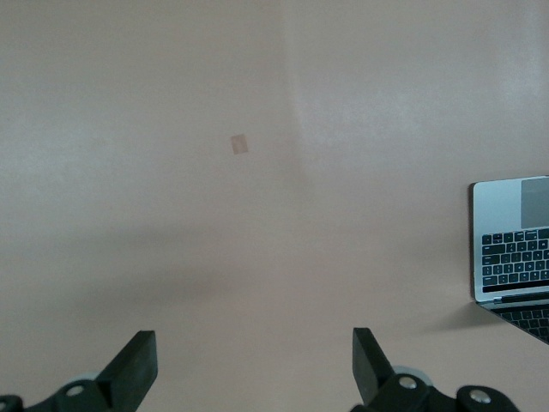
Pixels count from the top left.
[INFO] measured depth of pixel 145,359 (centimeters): 13.7
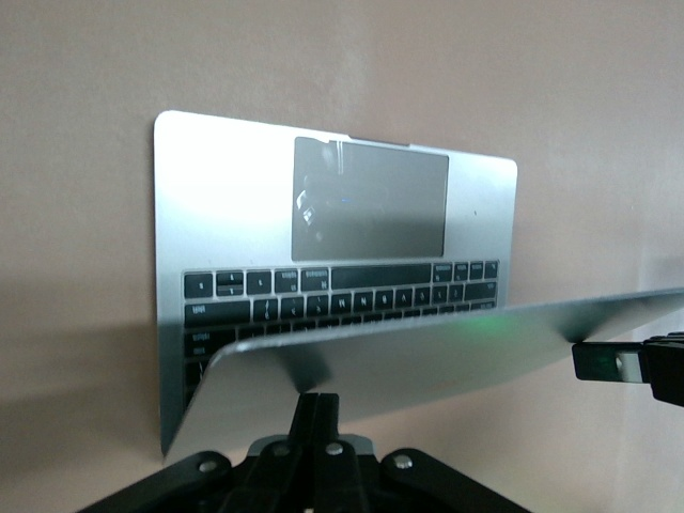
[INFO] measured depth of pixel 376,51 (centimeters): 29.7
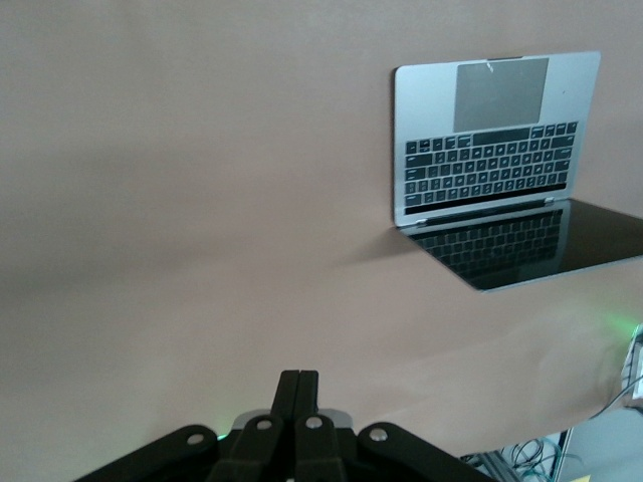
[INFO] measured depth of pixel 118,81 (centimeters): 40.6
